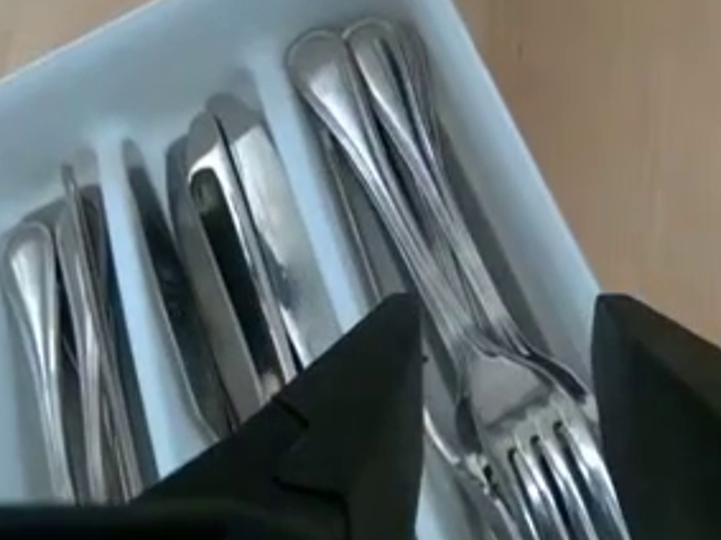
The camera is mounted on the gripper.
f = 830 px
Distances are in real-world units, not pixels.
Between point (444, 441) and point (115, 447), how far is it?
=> About 99 millimetres.
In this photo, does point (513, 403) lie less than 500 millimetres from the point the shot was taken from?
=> yes
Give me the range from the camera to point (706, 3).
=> About 252 millimetres.
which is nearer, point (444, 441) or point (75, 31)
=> Point (444, 441) is closer.
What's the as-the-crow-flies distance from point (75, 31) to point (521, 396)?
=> Just about 225 millimetres.
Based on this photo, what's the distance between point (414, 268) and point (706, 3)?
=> Roughly 129 millimetres.
